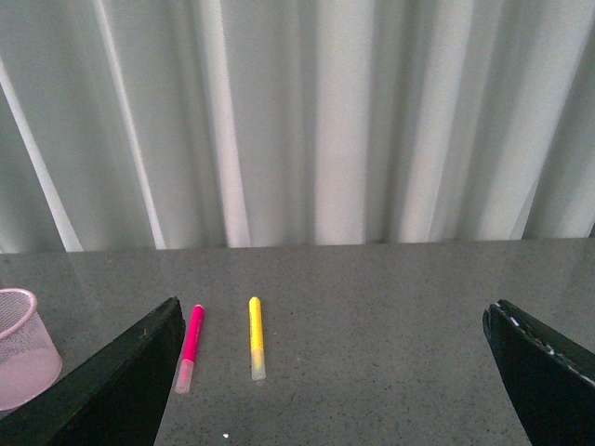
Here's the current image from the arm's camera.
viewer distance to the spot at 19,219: 66.6 cm
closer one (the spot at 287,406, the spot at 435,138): The spot at 287,406
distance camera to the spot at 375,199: 66.4 cm
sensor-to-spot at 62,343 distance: 47.1 cm
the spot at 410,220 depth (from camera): 66.4 cm
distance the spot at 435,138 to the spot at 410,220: 15.4 cm
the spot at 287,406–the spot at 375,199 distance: 39.5 cm
